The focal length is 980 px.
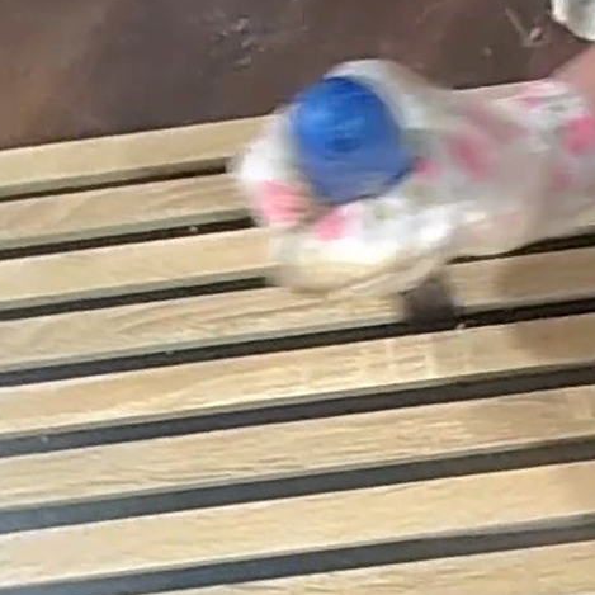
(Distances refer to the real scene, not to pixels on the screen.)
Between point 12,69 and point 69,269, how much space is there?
142 millimetres

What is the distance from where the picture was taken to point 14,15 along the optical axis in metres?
0.54

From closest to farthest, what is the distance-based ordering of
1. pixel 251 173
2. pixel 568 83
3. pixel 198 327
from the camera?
pixel 251 173, pixel 568 83, pixel 198 327

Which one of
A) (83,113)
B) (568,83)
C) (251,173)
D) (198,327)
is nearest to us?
(251,173)

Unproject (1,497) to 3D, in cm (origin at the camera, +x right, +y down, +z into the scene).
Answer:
(-11.8, 8.1, 40.3)

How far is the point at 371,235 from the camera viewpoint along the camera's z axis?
0.913 feet

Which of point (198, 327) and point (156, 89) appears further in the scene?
point (156, 89)

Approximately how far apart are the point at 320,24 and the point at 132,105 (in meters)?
0.11

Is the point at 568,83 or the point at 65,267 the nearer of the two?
the point at 568,83

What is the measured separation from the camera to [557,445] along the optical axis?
385 millimetres

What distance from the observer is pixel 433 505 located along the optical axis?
375 mm

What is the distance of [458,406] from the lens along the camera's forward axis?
39.2cm

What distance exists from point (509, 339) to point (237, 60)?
217 millimetres

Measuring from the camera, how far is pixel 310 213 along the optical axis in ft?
0.94

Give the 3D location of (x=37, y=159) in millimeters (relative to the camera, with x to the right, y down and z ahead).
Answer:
(-122, -65, 473)

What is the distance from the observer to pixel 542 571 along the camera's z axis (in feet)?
1.18

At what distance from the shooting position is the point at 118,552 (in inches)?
15.21

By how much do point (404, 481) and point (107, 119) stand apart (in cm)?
24.4

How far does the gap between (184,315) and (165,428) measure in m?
0.05

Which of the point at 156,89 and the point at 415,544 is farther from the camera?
the point at 156,89

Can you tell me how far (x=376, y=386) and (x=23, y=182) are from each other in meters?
0.20

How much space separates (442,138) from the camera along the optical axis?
0.28 metres

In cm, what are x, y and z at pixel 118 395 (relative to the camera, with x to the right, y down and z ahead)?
(-7.4, 4.1, 41.6)
